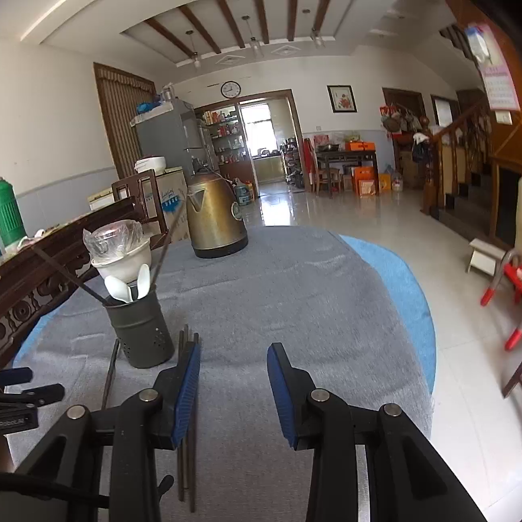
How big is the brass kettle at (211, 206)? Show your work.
Physical size ≈ 21.7 cm
Edges: (204, 173), (223, 256)
Size in pixels = √((223 - 204)² + (256 - 173)²) = 85 px
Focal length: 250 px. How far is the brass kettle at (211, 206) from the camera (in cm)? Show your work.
Distance from the camera = focal length · physical size / size in pixels = 250 · 21.7 / 85 = 63.8 cm
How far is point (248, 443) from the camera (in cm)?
20.3
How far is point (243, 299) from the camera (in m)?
0.435
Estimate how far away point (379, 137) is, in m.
3.319
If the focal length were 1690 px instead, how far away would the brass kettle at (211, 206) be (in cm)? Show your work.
Distance from the camera = focal length · physical size / size in pixels = 1690 · 21.7 / 85 = 431.4 cm
